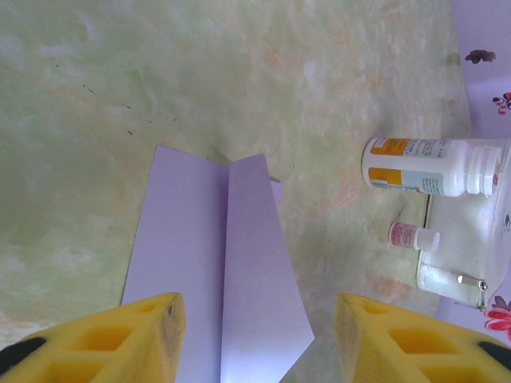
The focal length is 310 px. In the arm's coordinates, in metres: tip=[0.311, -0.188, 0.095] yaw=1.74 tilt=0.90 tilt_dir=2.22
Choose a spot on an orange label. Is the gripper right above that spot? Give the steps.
Orange label: pixel (391, 147)
Going straight down, the gripper lands at: (132, 236)
Offset right in the picture ≈ 0.239 m
Offset up in the picture ≈ 0.043 m
Picture right, in the arm's axes = (cos(yaw), sin(yaw)) = (cos(1.74), sin(1.74)) = (-0.168, 0.986)
Picture up, in the arm's axes = (-sin(yaw), cos(yaw)) = (-0.986, -0.168)
Move = offset right × picture right + offset up × picture up = 0.239 × (-0.168, 0.986) + 0.043 × (-0.986, -0.168) = (-0.083, 0.228) m
New position = tip + move = (0.311, -0.188) + (-0.083, 0.228) = (0.228, 0.040) m
Distance to move = √((-0.083)² + 0.228²) = 0.243 m
Lined up (within 0.02 m)? 0.243 ≥ 0.02, so no
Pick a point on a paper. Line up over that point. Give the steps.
Paper: pixel (178, 255)
Going straight down, the gripper lands at: (132, 236)
Offset right in the picture ≈ 0.026 m
Offset up in the picture ≈ -0.017 m
Picture right, in the arm's axes = (cos(yaw), sin(yaw)) = (cos(1.74), sin(1.74)) = (-0.168, 0.986)
Picture up, in the arm's axes = (-sin(yaw), cos(yaw)) = (-0.986, -0.168)
Move = offset right × picture right + offset up × picture up = 0.026 × (-0.168, 0.986) + (-0.017) × (-0.986, -0.168) = (0.012, 0.028) m
New position = tip + move = (0.311, -0.188) + (0.012, 0.028) = (0.323, -0.160) m
Distance to move = √(0.012² + 0.028²) = 0.030 m
Lined up before the move (within 0.02 m)? 0.030 ≥ 0.02, so no
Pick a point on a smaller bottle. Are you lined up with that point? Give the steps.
Smaller bottle: pixel (413, 237)
Going straight down, the gripper lands at: (132, 236)
Offset right in the picture ≈ 0.322 m
Offset up in the picture ≈ -0.061 m
Picture right, in the arm's axes = (cos(yaw), sin(yaw)) = (cos(1.74), sin(1.74)) = (-0.168, 0.986)
Picture up, in the arm's axes = (-sin(yaw), cos(yaw)) = (-0.986, -0.168)
Move = offset right × picture right + offset up × picture up = 0.322 × (-0.168, 0.986) + (-0.061) × (-0.986, -0.168) = (0.006, 0.328) m
New position = tip + move = (0.311, -0.188) + (0.006, 0.328) = (0.317, 0.140) m
Distance to move = √(0.006² + 0.328²) = 0.328 m
Lined up (within 0.02 m)? 0.328 ≥ 0.02, so no
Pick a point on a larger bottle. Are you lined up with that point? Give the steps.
Larger bottle: pixel (449, 167)
Going straight down, the gripper lands at: (132, 236)
Offset right in the picture ≈ 0.232 m
Offset up in the picture ≈ 0.026 m
Picture right, in the arm's axes = (cos(yaw), sin(yaw)) = (cos(1.74), sin(1.74)) = (-0.168, 0.986)
Picture up, in the arm's axes = (-sin(yaw), cos(yaw)) = (-0.986, -0.168)
Move = offset right × picture right + offset up × picture up = 0.232 × (-0.168, 0.986) + 0.026 × (-0.986, -0.168) = (-0.065, 0.224) m
New position = tip + move = (0.311, -0.188) + (-0.065, 0.224) = (0.246, 0.036) m
Distance to move = √((-0.065)² + 0.224²) = 0.233 m
Lined up (within 0.02 m)? 0.233 ≥ 0.02, so no
